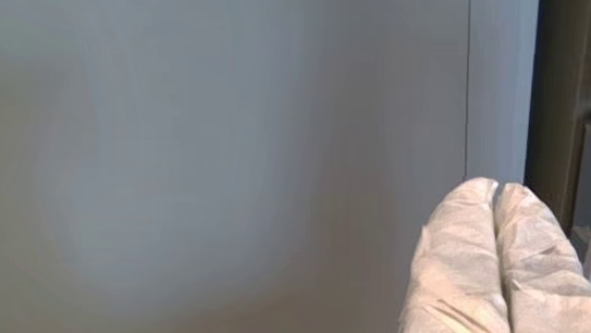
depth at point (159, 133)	542 millimeters
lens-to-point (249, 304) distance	656 millimeters
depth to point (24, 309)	586 millimeters
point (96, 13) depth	487 millimeters
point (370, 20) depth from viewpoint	546 millimeters
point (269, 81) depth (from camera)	546 millimeters
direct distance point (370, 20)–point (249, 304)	278 millimeters
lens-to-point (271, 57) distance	538 millimeters
